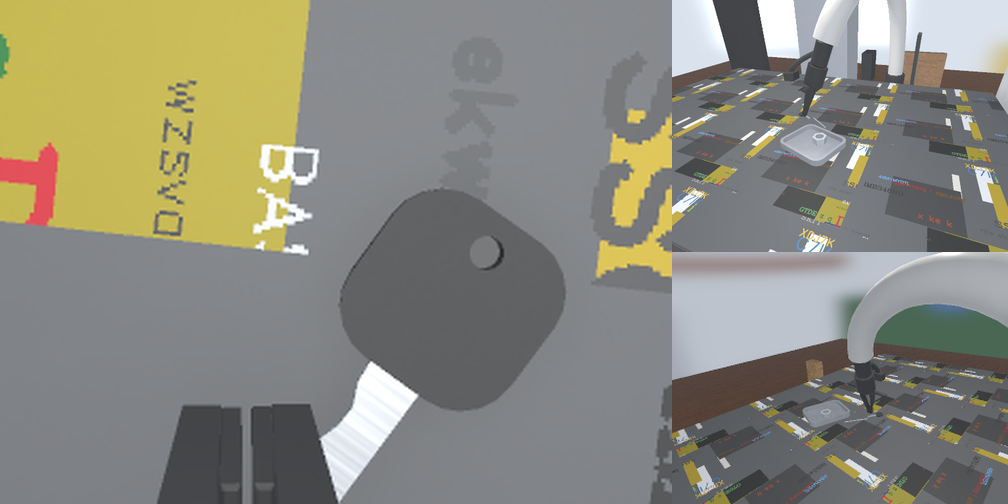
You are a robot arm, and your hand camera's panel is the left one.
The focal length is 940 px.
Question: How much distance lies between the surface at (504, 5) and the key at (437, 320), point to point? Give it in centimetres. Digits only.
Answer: 3.9

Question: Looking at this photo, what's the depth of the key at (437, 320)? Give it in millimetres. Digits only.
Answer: 114

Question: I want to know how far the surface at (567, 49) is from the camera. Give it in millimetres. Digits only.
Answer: 115

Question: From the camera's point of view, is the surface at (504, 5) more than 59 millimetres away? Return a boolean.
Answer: true

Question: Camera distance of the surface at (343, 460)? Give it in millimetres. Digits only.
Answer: 116

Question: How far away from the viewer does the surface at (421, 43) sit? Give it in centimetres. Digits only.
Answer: 11.5

